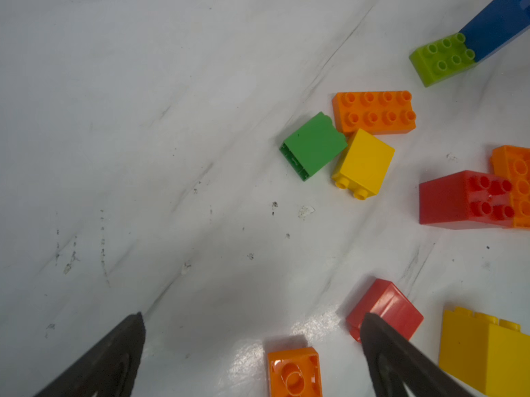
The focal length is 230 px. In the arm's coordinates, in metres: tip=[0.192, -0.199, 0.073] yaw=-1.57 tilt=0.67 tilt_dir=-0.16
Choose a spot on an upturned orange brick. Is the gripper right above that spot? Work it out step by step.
Upturned orange brick: pixel (293, 374)
Going straight down, the gripper lands at: (242, 296)
Gap right in the image ≈ 0.031 m
Gap up in the image ≈ -0.041 m
Image right, in the arm's axes = (cos(yaw), sin(yaw)) = (cos(-1.57), sin(-1.57)) = (0.001, -1.000)
Image up, in the arm's axes = (-sin(yaw), cos(yaw)) = (1.000, 0.001)
Move = gap right × image right + gap up × image up = 0.031 × (0.001, -1.000) + (-0.041) × (1.000, 0.001) = (-0.041, -0.031) m
Goal = tip + move = (0.192, -0.199) + (-0.041, -0.031) = (0.151, -0.230) m
Length of the move = √((-0.041)² + (-0.031)²) = 0.051 m
Lined up (within 0.02 m)? 0.051 ≥ 0.02, so no
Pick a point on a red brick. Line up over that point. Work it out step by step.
Red brick: pixel (386, 310)
Going straight down, the gripper lands at: (242, 296)
Gap right in the image ≈ 0.094 m
Gap up in the image ≈ -0.008 m
Image right, in the arm's axes = (cos(yaw), sin(yaw)) = (cos(-1.57), sin(-1.57)) = (0.001, -1.000)
Image up, in the arm's axes = (-sin(yaw), cos(yaw)) = (1.000, 0.001)
Move = gap right × image right + gap up × image up = 0.094 × (0.001, -1.000) + (-0.008) × (1.000, 0.001) = (-0.008, -0.094) m
Goal = tip + move = (0.192, -0.199) + (-0.008, -0.094) = (0.184, -0.293) m
Length of the move = √((-0.008)² + (-0.094)²) = 0.094 m
Lined up already (within 0.02 m)? 0.094 ≥ 0.02, so no
